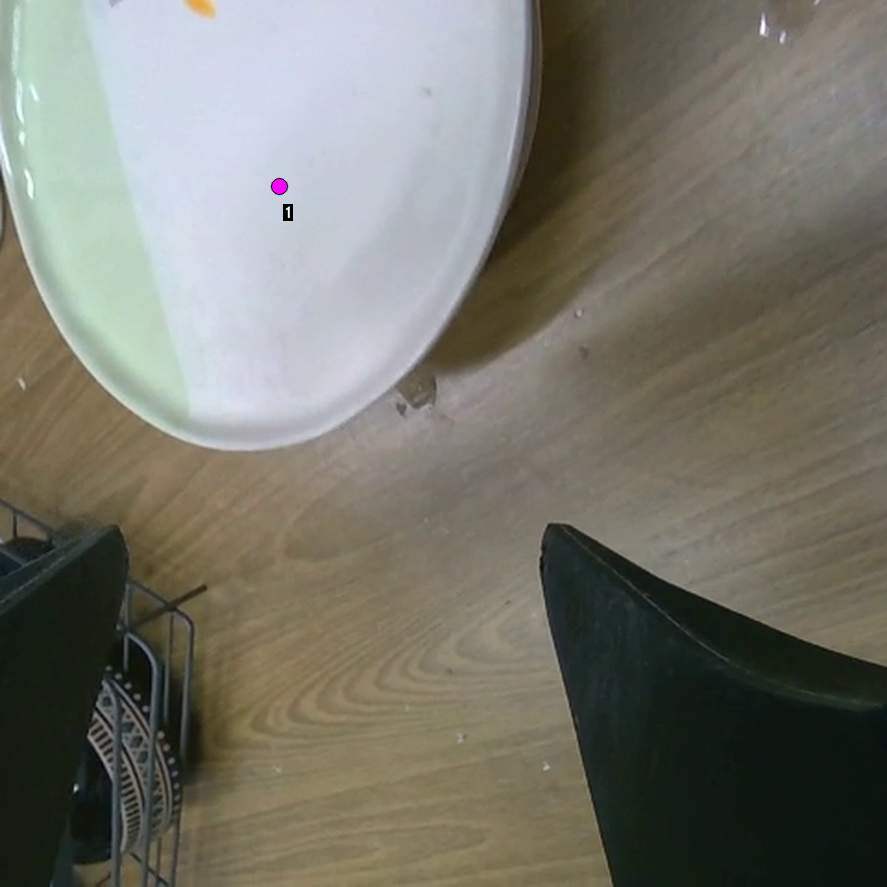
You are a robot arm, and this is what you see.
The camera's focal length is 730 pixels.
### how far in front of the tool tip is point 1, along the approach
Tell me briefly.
Point 1 is 11.4 cm ahead.

